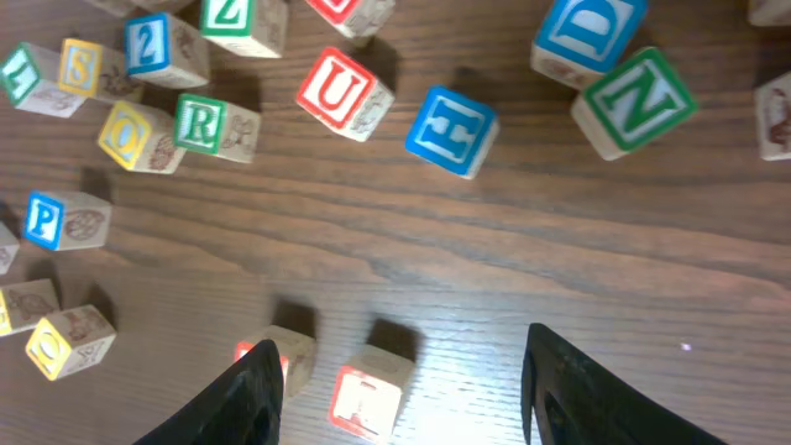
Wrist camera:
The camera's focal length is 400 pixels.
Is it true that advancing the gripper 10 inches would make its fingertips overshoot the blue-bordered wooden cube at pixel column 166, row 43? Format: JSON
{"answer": true}
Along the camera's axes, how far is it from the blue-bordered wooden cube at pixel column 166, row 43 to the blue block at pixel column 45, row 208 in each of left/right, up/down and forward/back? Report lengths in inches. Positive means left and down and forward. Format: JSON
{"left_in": 3.6, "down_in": 3.4, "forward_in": 1.2}
